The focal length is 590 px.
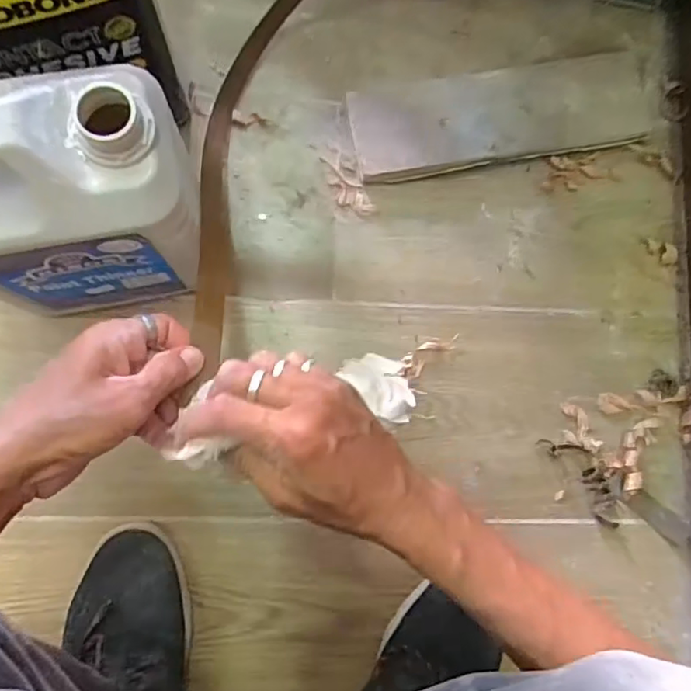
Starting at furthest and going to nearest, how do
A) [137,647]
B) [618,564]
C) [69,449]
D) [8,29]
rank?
[618,564] > [137,647] > [8,29] > [69,449]

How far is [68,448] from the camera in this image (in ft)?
0.97

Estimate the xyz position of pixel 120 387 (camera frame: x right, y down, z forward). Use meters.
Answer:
(-0.119, 0.022, 0.313)

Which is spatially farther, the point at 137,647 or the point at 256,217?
the point at 256,217

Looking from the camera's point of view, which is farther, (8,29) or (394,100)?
(394,100)

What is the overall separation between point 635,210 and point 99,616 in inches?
23.74

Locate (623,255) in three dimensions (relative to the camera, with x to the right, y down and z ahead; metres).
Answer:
(0.275, -0.089, 0.583)

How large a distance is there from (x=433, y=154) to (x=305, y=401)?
0.34 metres

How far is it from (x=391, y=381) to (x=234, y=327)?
19.8 centimetres

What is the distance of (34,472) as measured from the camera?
0.29 metres

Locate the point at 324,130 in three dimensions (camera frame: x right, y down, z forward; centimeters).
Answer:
(-2.1, -21.7, 59.3)

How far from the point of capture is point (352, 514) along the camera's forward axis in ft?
1.03

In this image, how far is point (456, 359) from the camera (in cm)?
56.0

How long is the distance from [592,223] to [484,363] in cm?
18.0

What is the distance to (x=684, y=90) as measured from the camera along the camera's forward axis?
22.74 inches

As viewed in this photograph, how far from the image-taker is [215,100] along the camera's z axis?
55.9cm

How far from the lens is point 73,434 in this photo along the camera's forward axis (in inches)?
11.61

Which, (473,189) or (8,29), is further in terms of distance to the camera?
(473,189)

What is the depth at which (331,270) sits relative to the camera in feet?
1.85

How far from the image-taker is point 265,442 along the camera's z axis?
0.30 meters

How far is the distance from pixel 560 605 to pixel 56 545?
16.55 inches

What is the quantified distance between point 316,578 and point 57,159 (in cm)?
39.7

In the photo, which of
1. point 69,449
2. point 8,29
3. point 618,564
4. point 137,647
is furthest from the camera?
point 618,564
